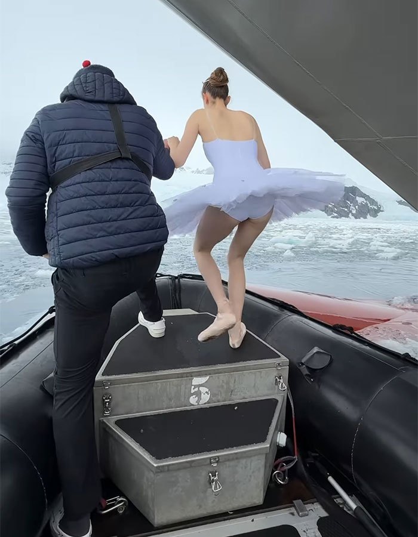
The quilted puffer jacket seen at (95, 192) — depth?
~1.61 m

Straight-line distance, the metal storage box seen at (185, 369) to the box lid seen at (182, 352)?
~0.18 m

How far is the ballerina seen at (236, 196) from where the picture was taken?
~2.00 m

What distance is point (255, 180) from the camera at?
~2.03 m

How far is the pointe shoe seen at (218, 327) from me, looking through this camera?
~2.17 m

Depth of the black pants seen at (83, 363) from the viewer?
~1.75 m

